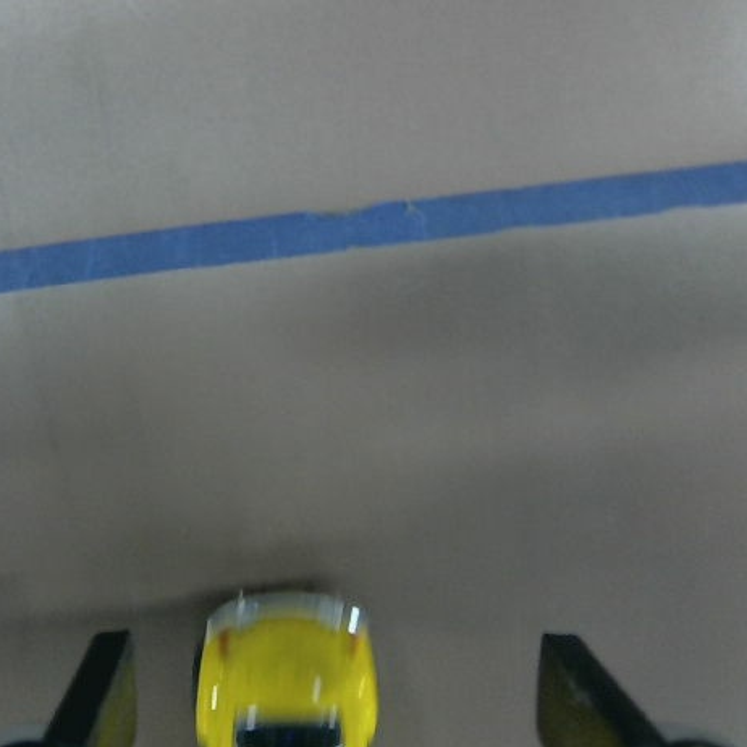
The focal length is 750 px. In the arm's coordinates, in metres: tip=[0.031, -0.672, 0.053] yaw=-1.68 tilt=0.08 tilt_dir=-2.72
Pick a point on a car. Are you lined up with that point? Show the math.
Car: at (288, 692)
Where the gripper would land: (310, 560)
Offset right in the picture ≈ -0.008 m
Offset up in the picture ≈ -0.018 m
Picture right, in the arm's axes = (cos(yaw), sin(yaw)) = (cos(-1.68), sin(-1.68)) = (-0.109, -0.994)
Picture up, in the arm's axes = (-sin(yaw), cos(yaw)) = (0.994, -0.109)
Move = offset right × picture right + offset up × picture up = -0.008 × (-0.109, -0.994) + (-0.018) × (0.994, -0.109) = (-0.017, 0.010) m
Goal = tip + move = (0.031, -0.672) + (-0.017, 0.010) = (0.014, -0.662) m
Distance to move = √((-0.017)² + 0.010²) = 0.01972 m
Lined up (within 0.02 m)? 0.01972 < 0.02, so yes
